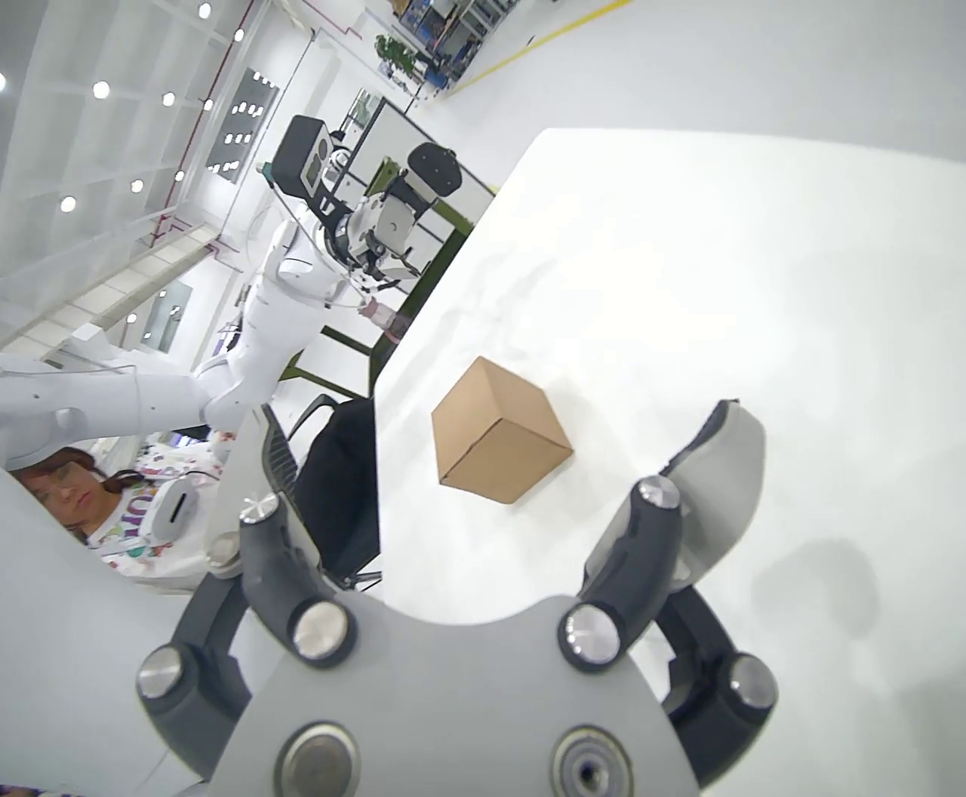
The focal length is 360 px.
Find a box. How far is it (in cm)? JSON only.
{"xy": [498, 432], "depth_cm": 26.7}
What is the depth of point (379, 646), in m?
0.054
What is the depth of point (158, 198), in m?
5.571
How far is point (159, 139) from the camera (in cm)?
517.4
